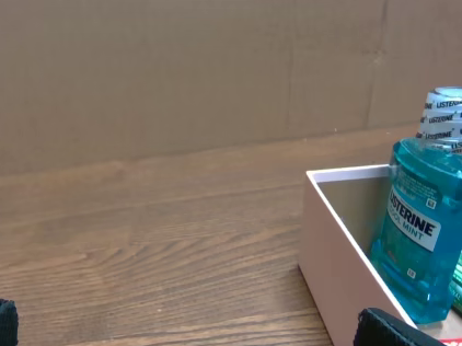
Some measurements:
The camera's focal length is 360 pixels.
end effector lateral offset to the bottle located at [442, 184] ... 6 inches to the right
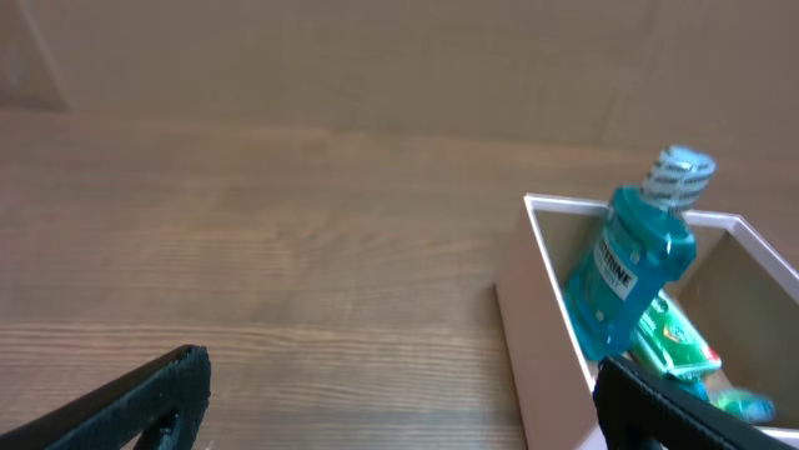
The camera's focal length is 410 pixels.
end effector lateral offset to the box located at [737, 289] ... 11 inches to the right
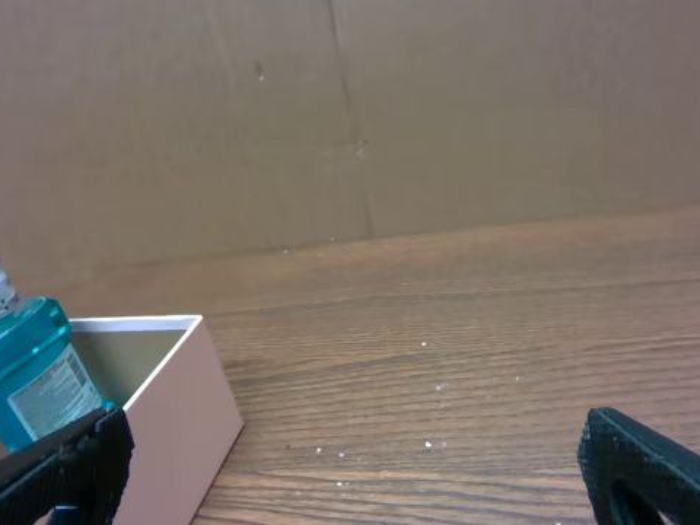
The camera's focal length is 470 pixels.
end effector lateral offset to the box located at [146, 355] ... 6 inches to the left
